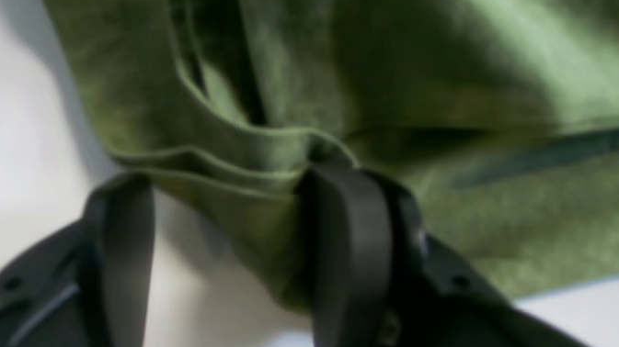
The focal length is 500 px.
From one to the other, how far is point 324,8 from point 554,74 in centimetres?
5.7

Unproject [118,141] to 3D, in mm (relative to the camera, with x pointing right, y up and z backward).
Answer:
(-46, 8, -116)

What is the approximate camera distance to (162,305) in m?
0.122

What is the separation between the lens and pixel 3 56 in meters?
0.122

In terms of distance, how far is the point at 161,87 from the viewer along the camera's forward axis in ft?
0.383

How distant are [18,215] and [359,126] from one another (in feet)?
0.287

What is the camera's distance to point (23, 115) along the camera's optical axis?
0.121 meters

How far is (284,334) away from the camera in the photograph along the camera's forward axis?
0.407ft

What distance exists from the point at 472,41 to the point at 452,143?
24mm

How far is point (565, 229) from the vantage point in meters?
0.133

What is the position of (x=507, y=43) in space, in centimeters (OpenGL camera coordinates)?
(4.5, 2.9, -12.7)

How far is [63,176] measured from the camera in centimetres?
12.1

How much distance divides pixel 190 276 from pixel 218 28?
6.1 centimetres

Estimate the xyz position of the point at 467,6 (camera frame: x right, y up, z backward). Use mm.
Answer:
(35, 37, -125)

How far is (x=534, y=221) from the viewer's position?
13.2 cm

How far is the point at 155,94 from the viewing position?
117 millimetres

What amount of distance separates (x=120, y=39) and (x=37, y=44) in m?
0.026
